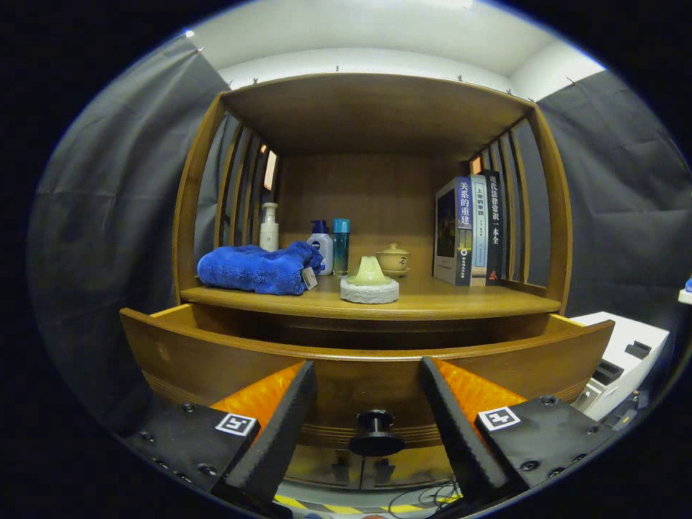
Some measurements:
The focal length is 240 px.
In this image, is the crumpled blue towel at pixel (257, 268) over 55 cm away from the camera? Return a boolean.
False
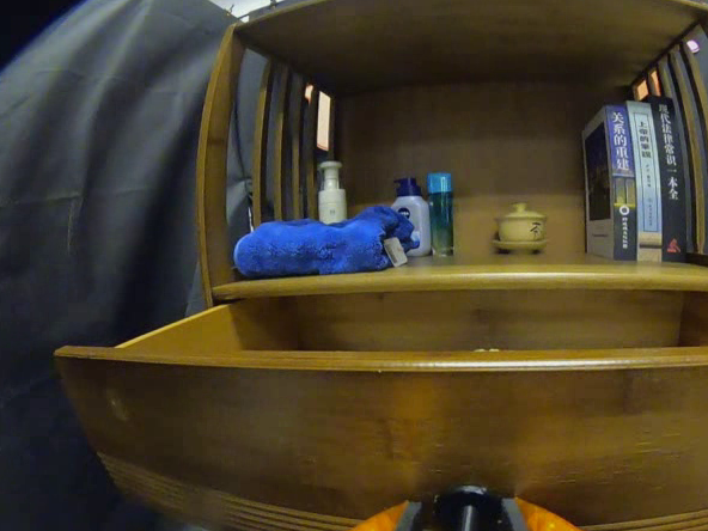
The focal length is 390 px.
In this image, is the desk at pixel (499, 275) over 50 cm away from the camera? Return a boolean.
False
